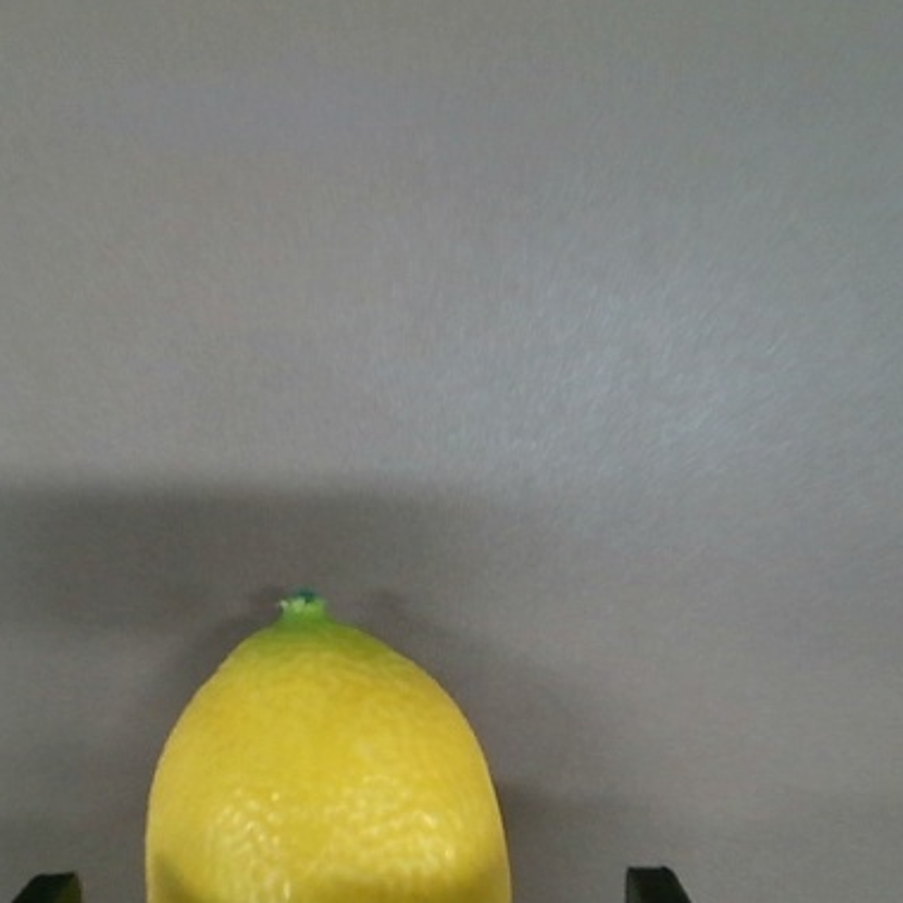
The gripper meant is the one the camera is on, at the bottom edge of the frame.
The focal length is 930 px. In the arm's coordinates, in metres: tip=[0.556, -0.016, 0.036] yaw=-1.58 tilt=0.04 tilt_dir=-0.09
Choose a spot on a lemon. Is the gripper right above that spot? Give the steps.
Lemon: pixel (329, 868)
Going straight down, the gripper lands at: (357, 884)
Offset right in the image ≈ -0.004 m
Offset up in the image ≈ 0.011 m
Image right, in the arm's axes = (cos(yaw), sin(yaw)) = (cos(-1.58), sin(-1.58)) = (-0.009, -1.000)
Image up, in the arm's axes = (-sin(yaw), cos(yaw)) = (1.000, -0.009)
Move = offset right × image right + offset up × image up = -0.004 × (-0.009, -1.000) + 0.011 × (1.000, -0.009) = (0.011, 0.004) m
Goal = tip + move = (0.556, -0.016) + (0.011, 0.004) = (0.567, -0.012) m
Distance to move = √(0.011² + 0.004²) = 0.012 m
Lined up (within 0.02 m)? 0.012 < 0.02, so yes
